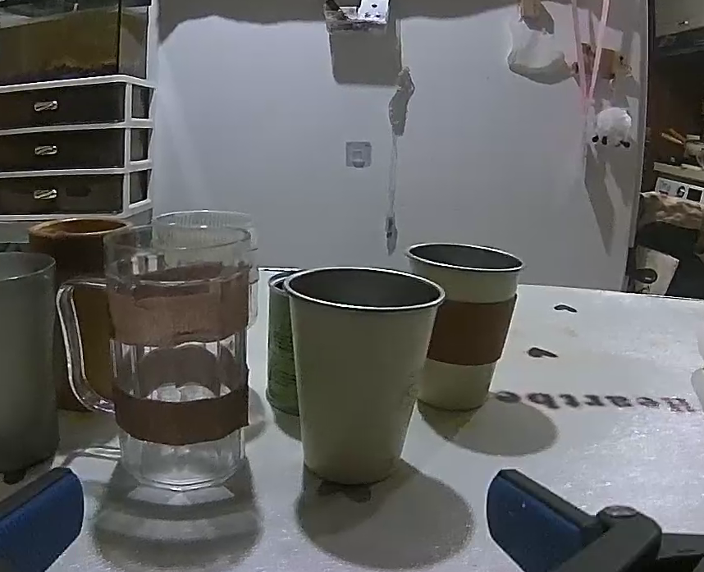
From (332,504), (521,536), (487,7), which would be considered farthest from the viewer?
(487,7)

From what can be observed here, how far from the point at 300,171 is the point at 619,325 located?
87.6cm

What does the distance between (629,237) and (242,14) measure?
1.036 metres

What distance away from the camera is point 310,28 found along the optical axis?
127.7 cm

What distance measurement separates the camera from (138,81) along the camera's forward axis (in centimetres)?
117.7

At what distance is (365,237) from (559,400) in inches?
38.20

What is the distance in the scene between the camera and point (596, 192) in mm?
1351

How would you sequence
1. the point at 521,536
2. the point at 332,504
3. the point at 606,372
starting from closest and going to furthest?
the point at 521,536 < the point at 332,504 < the point at 606,372

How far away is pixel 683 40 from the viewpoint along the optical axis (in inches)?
112.85

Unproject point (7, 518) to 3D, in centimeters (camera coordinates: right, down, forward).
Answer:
(-6.3, 4.2, 9.4)

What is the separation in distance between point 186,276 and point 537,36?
1.238 metres

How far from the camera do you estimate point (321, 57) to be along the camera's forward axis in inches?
50.95

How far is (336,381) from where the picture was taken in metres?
0.304

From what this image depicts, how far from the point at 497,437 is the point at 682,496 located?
0.130m

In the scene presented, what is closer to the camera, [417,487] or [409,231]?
[417,487]

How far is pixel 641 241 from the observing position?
1459mm

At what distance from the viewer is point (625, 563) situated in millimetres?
78

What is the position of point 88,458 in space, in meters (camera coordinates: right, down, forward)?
(-0.152, 0.100, 0.323)

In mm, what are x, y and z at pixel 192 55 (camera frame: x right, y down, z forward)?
(-350, -530, 1293)

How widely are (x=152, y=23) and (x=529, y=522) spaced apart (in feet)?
4.648

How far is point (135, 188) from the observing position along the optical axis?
4.076 feet

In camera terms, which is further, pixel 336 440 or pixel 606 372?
pixel 606 372

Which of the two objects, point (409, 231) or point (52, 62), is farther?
point (409, 231)
